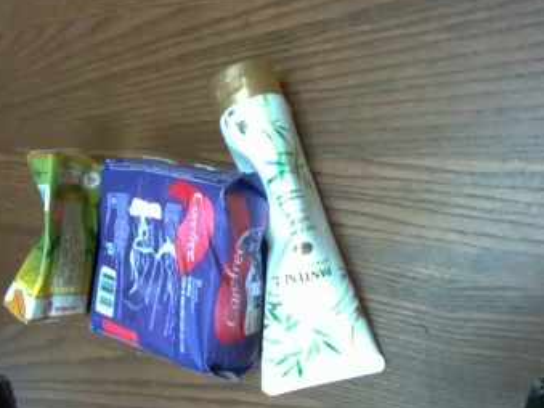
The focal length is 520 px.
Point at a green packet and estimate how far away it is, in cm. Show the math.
Location: (48, 294)
Endpoints: (44, 319), (65, 152)
Apparent size = sqrt((65 - 44)^2 + (319 - 152)^2) = 168 px
True size ≈ 13.0 cm
Distance from the camera = focal length * true size / apparent size = 520 * 13.0 / 168 = 40.2 cm
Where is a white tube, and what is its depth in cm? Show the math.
Location: (320, 339)
Endpoints: (255, 61), (325, 383)
Apparent size = sqrt((325 - 255)^2 + (383 - 61)^2) = 330 px
True size ≈ 21.0 cm
Distance from the camera = focal length * true size / apparent size = 520 * 21.0 / 330 = 33.1 cm
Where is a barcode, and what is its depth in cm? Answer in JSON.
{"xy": [108, 278], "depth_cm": 35.6}
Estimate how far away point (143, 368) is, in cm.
41.1
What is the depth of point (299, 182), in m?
0.324
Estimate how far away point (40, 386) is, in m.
0.458
